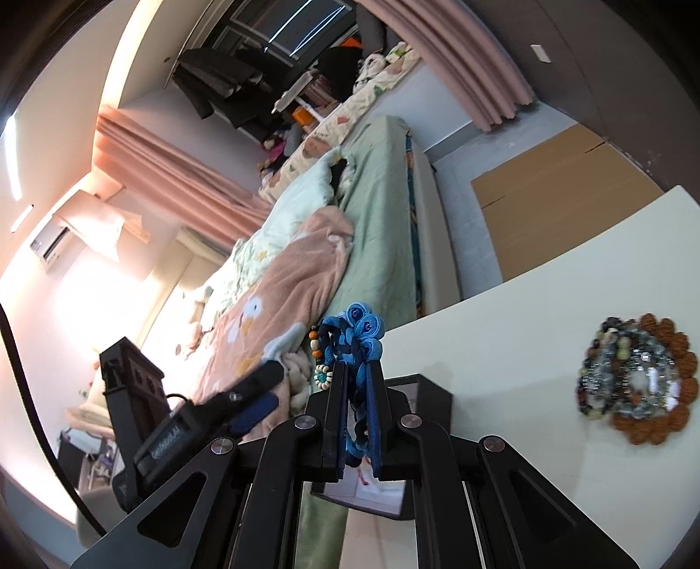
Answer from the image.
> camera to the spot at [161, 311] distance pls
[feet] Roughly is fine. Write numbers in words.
Six feet
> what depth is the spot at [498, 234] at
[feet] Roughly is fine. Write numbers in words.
Three feet
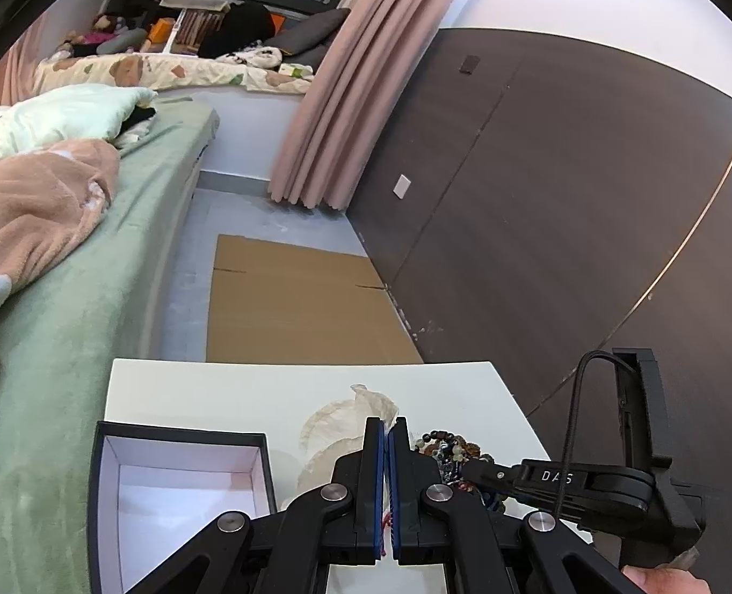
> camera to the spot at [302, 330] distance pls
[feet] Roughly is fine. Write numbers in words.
Three feet
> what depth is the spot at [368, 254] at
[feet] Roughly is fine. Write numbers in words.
Five feet
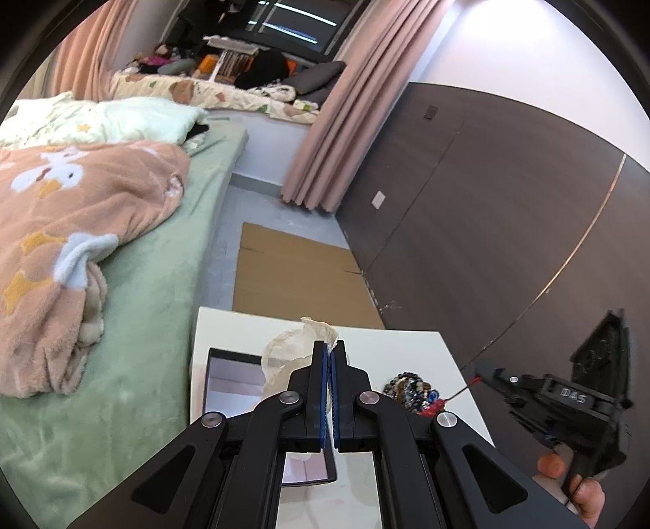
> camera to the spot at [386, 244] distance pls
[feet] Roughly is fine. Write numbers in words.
Four feet
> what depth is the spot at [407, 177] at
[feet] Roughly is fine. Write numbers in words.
Four feet
